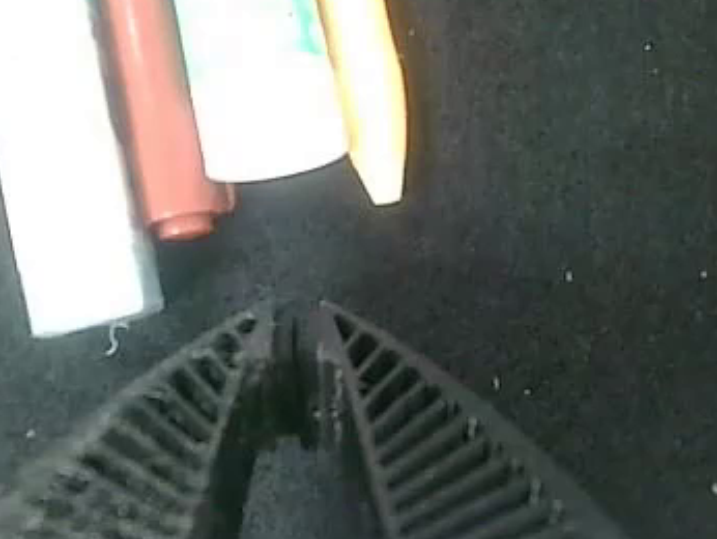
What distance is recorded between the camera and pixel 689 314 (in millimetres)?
167

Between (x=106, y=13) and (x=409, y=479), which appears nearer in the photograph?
(x=409, y=479)

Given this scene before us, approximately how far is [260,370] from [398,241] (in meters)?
0.051

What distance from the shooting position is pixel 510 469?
0.103 meters

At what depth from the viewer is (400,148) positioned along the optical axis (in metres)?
0.157

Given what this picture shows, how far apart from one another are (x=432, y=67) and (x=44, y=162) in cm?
6.8

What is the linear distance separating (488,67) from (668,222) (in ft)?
0.142

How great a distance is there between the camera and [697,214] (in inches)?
6.58

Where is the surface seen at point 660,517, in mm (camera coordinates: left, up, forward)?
(-54, -44, 168)

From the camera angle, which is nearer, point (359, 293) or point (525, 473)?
point (525, 473)

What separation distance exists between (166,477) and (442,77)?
9.3 centimetres

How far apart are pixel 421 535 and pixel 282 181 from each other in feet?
0.286

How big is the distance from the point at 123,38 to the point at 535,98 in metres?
0.072

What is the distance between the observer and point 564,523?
0.094 meters

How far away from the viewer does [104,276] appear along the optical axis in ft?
0.488

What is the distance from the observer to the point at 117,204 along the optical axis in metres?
0.149

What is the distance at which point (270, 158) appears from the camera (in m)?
0.145

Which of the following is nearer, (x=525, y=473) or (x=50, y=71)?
(x=525, y=473)

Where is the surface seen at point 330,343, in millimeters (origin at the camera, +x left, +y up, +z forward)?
(4, -10, 127)

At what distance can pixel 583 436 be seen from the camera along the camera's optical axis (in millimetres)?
168

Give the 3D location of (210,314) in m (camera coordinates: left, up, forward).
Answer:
(0.026, -0.008, 0.167)
